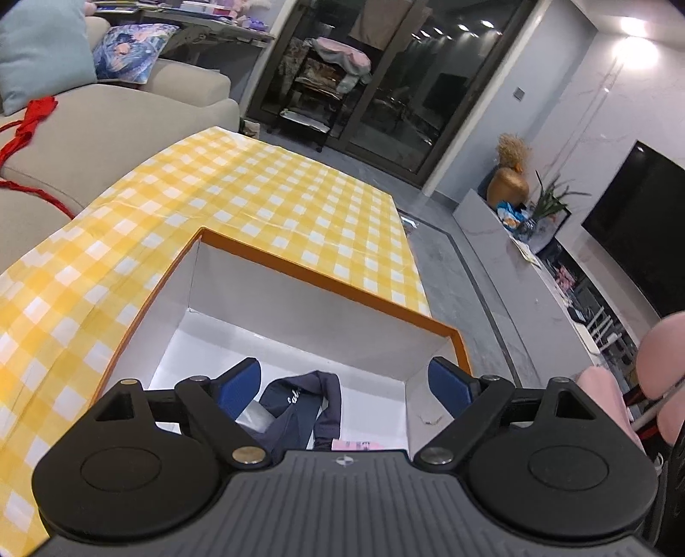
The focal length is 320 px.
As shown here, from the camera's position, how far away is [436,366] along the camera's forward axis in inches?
5.08

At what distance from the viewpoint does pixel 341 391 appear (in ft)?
1.133

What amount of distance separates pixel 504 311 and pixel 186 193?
1.714m

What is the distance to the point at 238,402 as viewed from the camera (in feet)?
0.365

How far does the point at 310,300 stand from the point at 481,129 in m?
2.594

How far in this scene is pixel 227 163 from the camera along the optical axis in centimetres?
62.3

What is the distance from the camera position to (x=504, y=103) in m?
2.059

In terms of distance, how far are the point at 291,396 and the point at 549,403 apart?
0.274 m

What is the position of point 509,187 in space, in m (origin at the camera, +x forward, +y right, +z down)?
(2.018, 1.200, -0.712)

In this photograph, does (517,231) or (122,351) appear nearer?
(122,351)

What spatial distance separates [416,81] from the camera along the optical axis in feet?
6.999

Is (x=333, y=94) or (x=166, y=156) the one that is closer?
(x=166, y=156)

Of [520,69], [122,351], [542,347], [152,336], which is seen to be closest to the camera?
[122,351]

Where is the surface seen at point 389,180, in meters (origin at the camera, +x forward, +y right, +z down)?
(2.450, 0.366, -0.842)

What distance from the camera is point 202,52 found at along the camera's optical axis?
168.9 centimetres

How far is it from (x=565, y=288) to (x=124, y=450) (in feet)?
6.650

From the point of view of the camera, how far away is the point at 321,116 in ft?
7.289

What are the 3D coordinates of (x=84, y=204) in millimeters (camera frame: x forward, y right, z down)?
(373, -414, -130)

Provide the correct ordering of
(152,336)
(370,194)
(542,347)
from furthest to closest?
1. (542,347)
2. (370,194)
3. (152,336)

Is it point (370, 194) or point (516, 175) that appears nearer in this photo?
point (370, 194)

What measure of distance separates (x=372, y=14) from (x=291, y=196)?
2.171 m

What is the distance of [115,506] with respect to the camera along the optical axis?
0.036 meters

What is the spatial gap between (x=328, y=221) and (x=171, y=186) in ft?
1.014
